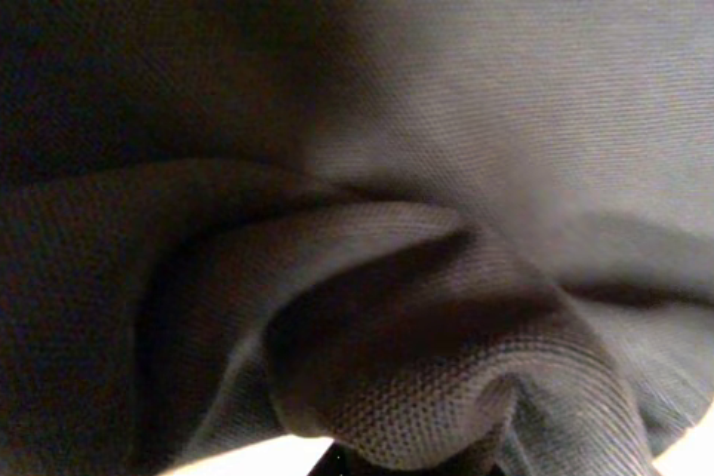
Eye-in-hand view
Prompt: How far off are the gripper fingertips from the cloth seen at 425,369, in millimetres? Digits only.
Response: 38

